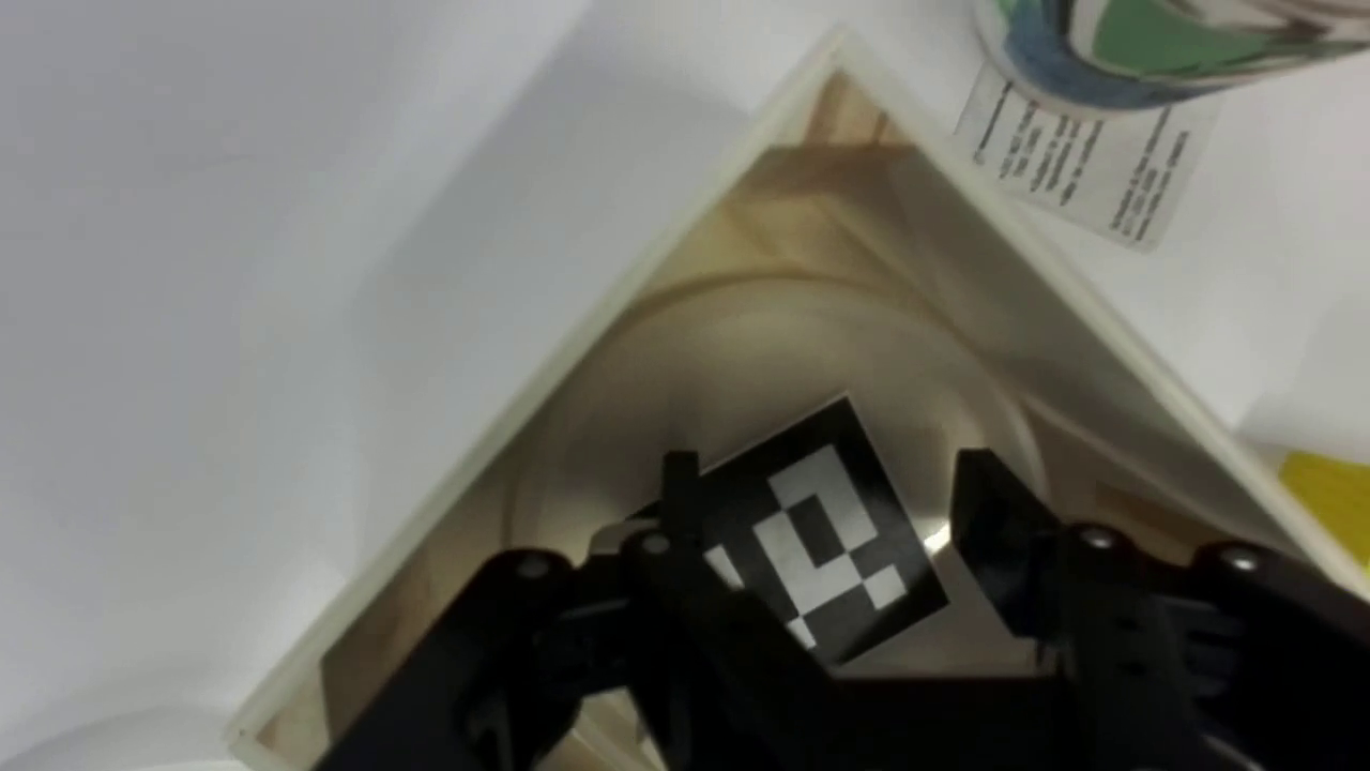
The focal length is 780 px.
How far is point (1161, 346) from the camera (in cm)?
17.6
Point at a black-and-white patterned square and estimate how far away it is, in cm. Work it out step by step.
Location: (810, 539)
Endpoints: (759, 445), (869, 648)
Size in pixels = √((869 - 759)² + (648 - 445)²) = 231 px
True size ≈ 5.3 cm
Depth = focal length · true size / size in pixels = 780 · 5.3 / 231 = 17.9 cm
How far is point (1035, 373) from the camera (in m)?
0.170
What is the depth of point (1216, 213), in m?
0.172
